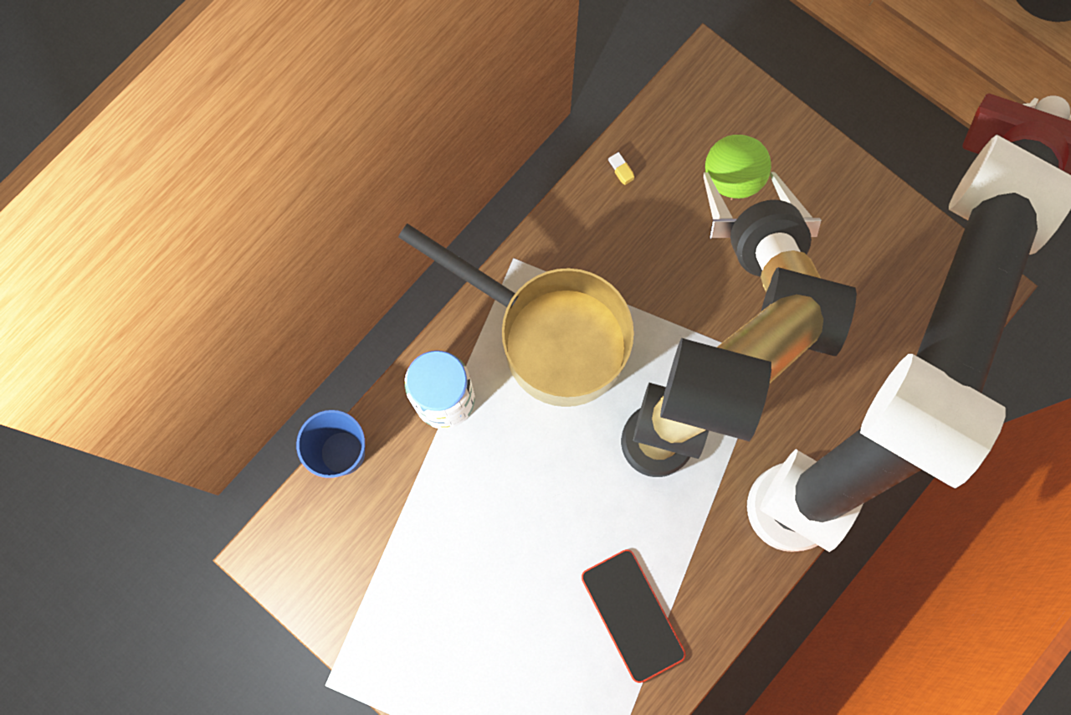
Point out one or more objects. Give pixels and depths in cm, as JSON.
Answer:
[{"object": "jar", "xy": [440, 389], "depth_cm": 145.4}, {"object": "plug", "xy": [622, 168], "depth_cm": 165.0}]

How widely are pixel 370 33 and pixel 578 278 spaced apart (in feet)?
1.343

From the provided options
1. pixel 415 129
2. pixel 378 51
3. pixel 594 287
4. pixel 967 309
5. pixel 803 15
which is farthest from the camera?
pixel 803 15

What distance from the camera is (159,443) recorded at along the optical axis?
180.7cm

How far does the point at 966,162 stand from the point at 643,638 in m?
1.382

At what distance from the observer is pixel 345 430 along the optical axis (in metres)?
1.576

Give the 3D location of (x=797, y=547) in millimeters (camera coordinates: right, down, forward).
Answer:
(339, 245, 1528)

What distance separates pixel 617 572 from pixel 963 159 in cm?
134.6

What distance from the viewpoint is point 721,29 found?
247.0cm

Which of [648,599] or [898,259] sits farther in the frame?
[898,259]

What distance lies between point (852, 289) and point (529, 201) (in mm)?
1285

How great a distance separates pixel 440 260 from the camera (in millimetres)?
1525

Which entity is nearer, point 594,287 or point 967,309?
point 967,309

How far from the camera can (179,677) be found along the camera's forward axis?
2205mm

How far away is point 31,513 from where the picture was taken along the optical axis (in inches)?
89.17

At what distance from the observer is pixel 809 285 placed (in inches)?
45.98

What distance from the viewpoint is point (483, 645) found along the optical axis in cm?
153.5

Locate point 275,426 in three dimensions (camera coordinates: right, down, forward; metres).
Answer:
(-0.498, 0.132, 2.265)
